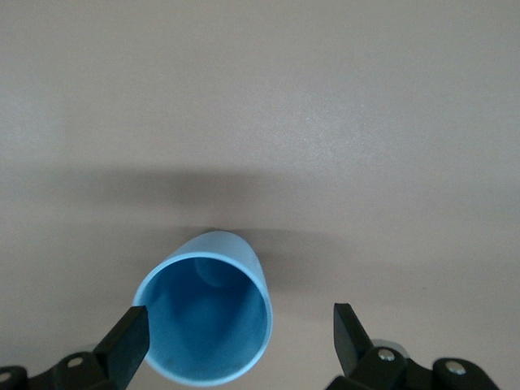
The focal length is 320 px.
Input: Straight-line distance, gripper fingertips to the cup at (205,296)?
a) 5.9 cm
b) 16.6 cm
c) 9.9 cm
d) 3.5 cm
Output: c) 9.9 cm
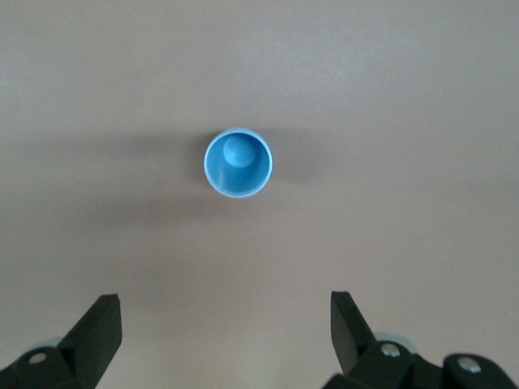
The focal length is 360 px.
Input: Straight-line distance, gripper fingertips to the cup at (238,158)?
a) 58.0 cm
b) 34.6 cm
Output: b) 34.6 cm
